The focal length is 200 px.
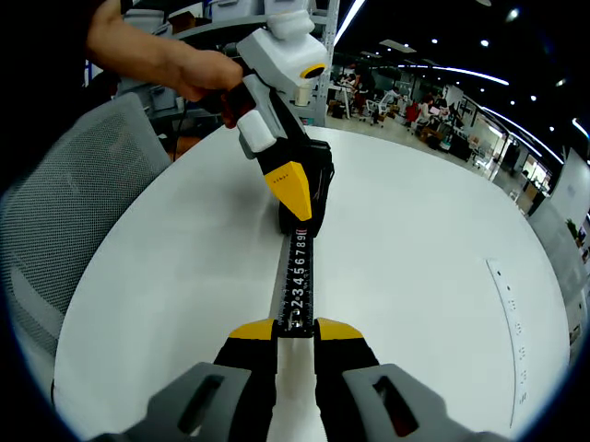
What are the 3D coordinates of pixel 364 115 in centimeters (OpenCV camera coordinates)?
(145.4, -251.8, 362.3)

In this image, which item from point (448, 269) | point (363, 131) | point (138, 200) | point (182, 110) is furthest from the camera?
point (363, 131)

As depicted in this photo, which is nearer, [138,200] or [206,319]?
[206,319]

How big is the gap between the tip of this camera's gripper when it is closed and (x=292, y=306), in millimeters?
12

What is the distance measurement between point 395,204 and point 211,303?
0.273 m

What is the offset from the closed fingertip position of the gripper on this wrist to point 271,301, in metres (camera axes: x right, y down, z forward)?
(-0.027, 0.000, 0.030)

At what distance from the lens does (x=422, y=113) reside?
3.366 metres

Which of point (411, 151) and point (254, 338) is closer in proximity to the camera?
point (254, 338)

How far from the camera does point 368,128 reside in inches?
127.32

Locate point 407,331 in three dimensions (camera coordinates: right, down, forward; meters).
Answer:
(0.098, 0.092, 0.139)

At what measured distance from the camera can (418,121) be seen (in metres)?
3.538

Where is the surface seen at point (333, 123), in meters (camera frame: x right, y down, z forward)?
(0.624, -1.921, 3.154)

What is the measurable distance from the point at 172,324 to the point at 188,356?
0.032m

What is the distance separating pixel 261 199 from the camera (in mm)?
251

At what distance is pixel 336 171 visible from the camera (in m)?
0.323

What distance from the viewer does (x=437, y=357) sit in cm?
11.6

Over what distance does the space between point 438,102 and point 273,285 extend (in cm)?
580.0

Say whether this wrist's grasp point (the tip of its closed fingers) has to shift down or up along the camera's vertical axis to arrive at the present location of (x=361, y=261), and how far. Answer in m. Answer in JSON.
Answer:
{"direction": "up", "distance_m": 0.028}

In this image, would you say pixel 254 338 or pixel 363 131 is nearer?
pixel 254 338

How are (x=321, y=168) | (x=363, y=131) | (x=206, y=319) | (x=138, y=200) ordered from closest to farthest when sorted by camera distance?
(x=206, y=319) → (x=321, y=168) → (x=138, y=200) → (x=363, y=131)

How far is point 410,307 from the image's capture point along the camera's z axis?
0.156m

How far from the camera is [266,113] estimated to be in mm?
129

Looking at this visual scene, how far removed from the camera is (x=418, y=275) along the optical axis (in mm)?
182

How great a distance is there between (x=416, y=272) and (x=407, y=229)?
0.227ft

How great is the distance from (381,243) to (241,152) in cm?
30.5

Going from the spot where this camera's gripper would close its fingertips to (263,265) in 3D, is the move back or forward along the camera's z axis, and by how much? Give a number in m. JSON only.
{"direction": "forward", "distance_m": 0.055}

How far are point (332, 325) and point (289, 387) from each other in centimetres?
6.8
